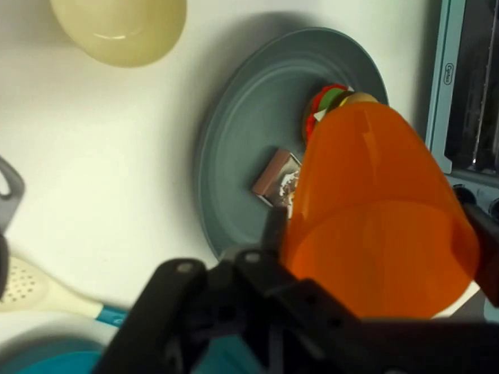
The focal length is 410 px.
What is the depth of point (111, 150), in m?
0.296
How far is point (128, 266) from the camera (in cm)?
32.6
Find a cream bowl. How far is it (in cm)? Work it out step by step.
Position in the image: (119, 14)
Edges: (56, 18), (185, 18)
Apparent span = 185 - 56 = 129 px
Real span ≈ 7.6 cm
Depth = focal length × real span / apparent span = 410 × 7.6 / 129 = 24.2 cm
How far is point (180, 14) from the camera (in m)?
0.272
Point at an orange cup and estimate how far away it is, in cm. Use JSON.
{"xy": [370, 166], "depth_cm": 16.0}
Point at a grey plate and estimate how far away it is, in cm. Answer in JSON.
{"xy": [234, 138], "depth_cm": 35.6}
